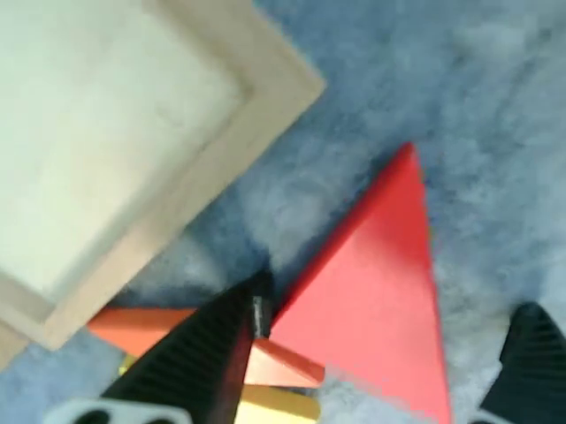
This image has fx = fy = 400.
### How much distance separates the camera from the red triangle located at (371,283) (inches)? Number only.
3.9

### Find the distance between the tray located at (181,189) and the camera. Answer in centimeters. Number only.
9.2

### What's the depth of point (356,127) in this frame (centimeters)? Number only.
8.9

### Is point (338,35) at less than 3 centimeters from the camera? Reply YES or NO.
NO

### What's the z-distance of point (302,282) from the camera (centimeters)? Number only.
10.6

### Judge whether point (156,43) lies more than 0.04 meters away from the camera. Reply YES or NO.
YES

